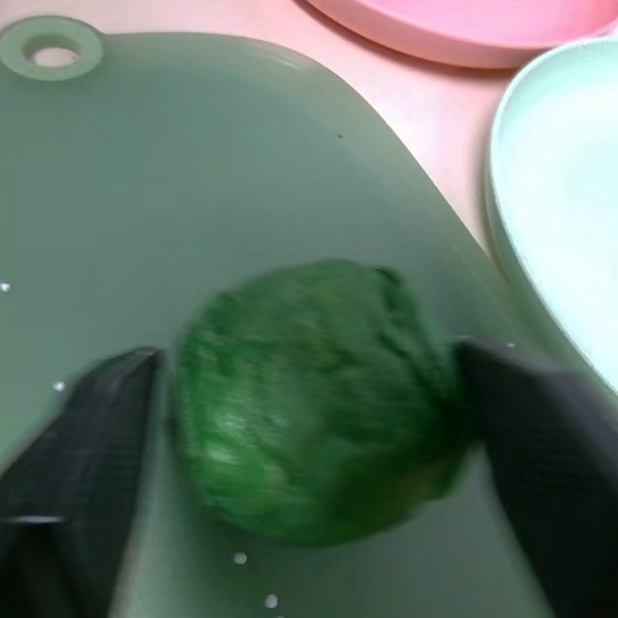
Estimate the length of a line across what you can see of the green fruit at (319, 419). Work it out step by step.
Actual size ≈ 5.4 cm
Opposite edges: (279, 270), (352, 541)
Apparent size = √((352 - 279)² + (541 - 270)²) = 281 px
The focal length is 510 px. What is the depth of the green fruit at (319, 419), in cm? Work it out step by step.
Depth = focal length × actual size / apparent size = 510 × 5.4 / 281 = 9.8 cm
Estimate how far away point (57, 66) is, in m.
0.179
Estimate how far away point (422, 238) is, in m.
0.171
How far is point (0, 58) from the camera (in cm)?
17.7
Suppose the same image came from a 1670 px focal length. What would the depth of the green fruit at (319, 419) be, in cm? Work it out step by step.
Depth = focal length × actual size / apparent size = 1670 × 5.4 / 281 = 32.1 cm
